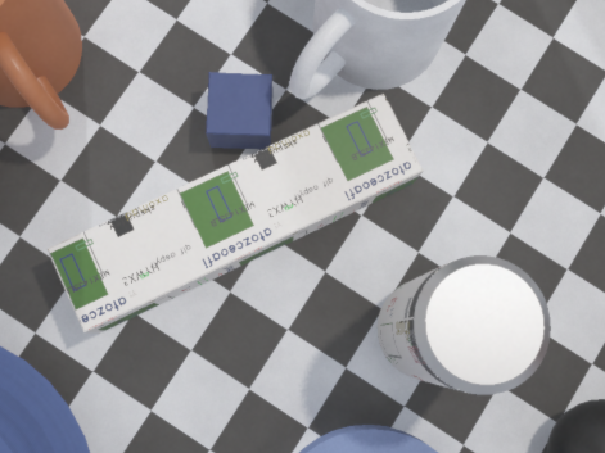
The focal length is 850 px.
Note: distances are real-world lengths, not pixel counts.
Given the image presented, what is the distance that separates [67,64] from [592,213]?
11.67 inches

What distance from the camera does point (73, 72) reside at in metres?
0.465

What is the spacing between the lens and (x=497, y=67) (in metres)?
0.474

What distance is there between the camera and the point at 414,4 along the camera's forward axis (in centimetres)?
47.3

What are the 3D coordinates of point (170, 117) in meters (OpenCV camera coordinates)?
(-0.073, -0.060, 0.465)

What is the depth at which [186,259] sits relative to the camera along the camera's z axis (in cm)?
41.7

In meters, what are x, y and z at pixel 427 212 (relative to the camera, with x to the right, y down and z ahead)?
(0.068, -0.008, 0.462)

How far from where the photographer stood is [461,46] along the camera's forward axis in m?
0.475

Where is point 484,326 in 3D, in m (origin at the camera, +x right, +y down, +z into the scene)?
(0.069, 0.038, 0.320)

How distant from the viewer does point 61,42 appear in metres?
0.431

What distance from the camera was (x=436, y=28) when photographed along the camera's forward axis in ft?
1.280

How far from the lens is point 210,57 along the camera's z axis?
1.543 ft

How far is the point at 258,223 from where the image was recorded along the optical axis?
0.420 m
